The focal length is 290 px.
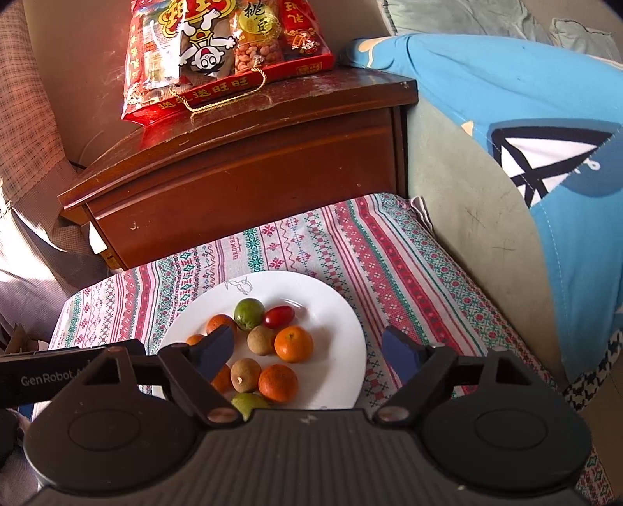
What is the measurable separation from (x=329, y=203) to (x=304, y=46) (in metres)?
0.275

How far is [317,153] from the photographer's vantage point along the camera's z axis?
13.16 inches

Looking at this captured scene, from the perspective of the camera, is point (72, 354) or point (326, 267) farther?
point (326, 267)

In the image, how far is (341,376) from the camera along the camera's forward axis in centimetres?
21.6

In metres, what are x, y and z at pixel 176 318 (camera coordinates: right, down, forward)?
(-0.142, 0.062, 0.288)

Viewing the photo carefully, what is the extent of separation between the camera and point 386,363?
0.733ft

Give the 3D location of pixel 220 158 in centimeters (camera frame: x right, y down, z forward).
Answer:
(-10.3, -12.2, 31.7)

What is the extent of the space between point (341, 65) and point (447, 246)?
1.372 feet

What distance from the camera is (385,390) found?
0.208m

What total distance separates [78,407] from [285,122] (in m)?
0.307

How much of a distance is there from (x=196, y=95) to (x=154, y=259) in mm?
299

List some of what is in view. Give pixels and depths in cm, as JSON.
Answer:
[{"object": "white plate", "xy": [335, 311], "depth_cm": 26.1}, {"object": "green fruit", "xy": [249, 313], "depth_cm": 26.0}, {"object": "blue cushion", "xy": [545, 155], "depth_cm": 12.9}]

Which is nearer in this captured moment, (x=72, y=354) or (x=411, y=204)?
(x=72, y=354)

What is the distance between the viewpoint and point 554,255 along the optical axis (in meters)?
0.141

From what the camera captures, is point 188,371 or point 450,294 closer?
point 188,371

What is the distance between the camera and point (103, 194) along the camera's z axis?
312 millimetres

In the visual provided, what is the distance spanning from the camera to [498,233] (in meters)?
0.211

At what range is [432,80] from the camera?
9.07 inches
